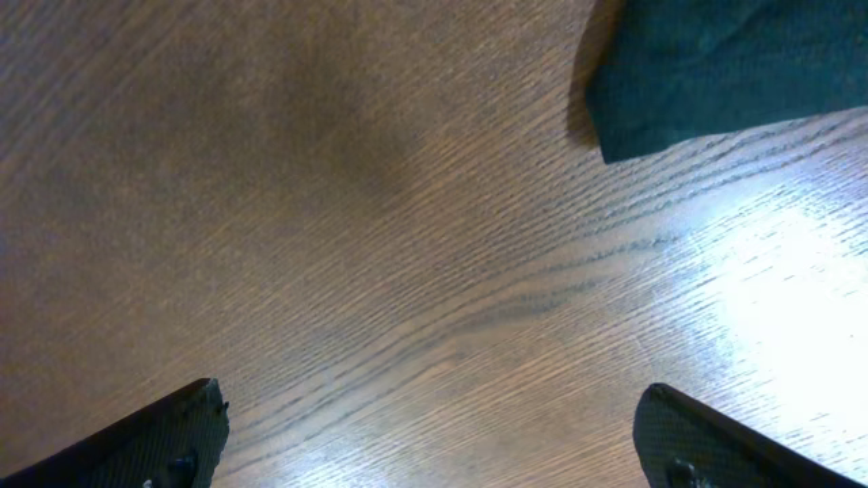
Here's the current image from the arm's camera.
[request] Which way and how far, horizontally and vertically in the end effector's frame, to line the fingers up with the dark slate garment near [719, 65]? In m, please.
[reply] 0.092m right, 0.065m up.
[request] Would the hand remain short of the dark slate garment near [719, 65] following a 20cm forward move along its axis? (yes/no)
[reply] No.
